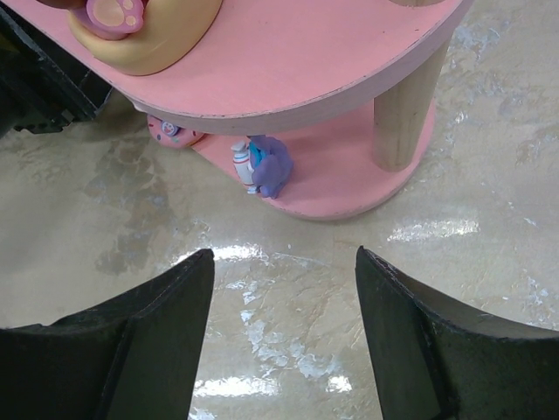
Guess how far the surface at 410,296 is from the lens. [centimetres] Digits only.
9.1
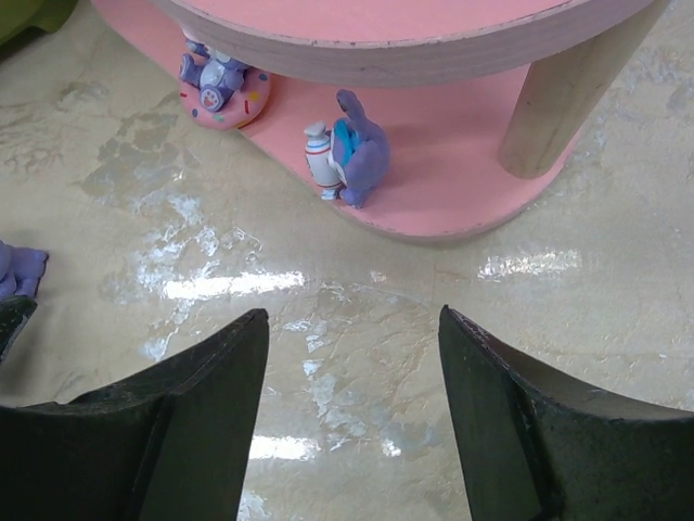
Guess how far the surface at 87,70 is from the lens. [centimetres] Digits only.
33.8
